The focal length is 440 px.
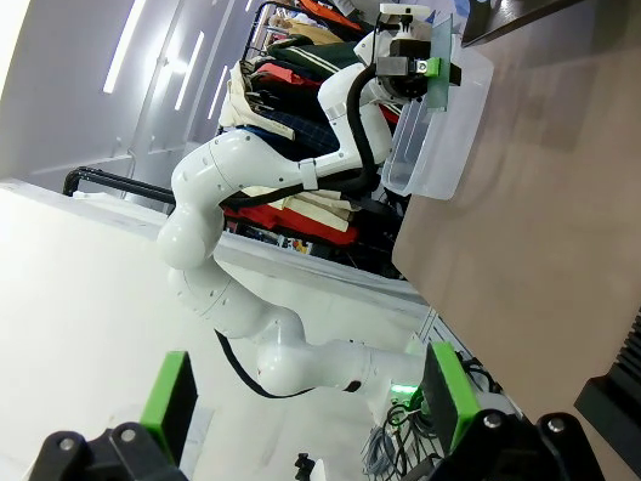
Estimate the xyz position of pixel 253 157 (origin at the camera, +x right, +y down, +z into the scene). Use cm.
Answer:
(-11.1, -13.8, 71.4)

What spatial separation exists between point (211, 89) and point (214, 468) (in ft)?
19.192

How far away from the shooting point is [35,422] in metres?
2.088

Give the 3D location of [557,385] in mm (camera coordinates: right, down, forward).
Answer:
(260, 158, 414)

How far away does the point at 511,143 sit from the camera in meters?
0.650

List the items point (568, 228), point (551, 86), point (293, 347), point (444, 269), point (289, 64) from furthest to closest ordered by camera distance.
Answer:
point (289, 64) → point (293, 347) → point (444, 269) → point (551, 86) → point (568, 228)

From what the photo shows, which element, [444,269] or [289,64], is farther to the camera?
[289,64]

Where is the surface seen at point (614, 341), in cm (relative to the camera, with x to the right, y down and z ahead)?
(28.8, 9.9, 35.4)

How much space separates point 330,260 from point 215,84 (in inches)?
202.78

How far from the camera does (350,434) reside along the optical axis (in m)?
2.259

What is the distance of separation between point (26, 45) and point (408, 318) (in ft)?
7.848

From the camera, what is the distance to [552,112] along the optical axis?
0.551 m

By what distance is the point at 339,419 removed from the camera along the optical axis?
222.4 cm

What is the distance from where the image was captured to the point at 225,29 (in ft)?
20.096

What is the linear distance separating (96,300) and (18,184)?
77.6cm

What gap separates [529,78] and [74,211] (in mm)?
1965

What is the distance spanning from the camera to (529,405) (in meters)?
0.447

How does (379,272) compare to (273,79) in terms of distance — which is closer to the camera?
(273,79)

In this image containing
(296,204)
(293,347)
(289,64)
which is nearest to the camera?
(293,347)

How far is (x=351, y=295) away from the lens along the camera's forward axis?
6.807 feet

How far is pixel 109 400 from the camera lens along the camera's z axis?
2.076 m

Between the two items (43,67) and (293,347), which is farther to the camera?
(43,67)

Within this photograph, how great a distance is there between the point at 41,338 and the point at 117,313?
1.684ft
